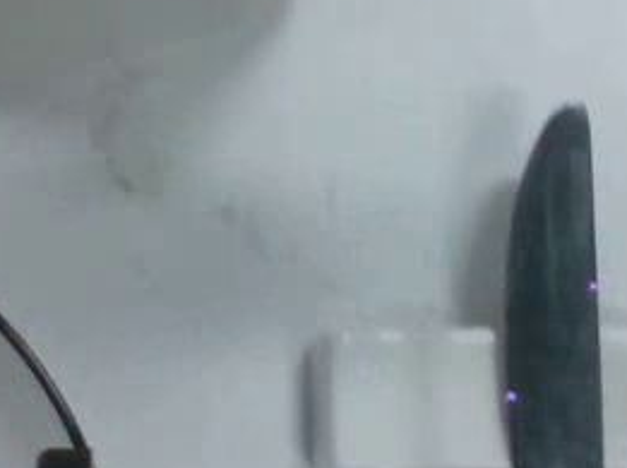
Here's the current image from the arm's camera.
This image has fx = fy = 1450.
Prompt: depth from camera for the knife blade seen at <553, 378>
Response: 28.7 cm

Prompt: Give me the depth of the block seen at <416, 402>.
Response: 29.0 cm

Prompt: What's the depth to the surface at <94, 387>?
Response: 30.0 cm

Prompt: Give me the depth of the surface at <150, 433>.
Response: 29.9 cm

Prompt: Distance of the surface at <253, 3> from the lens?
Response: 32.5 cm

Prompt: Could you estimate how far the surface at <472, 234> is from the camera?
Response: 31.6 cm

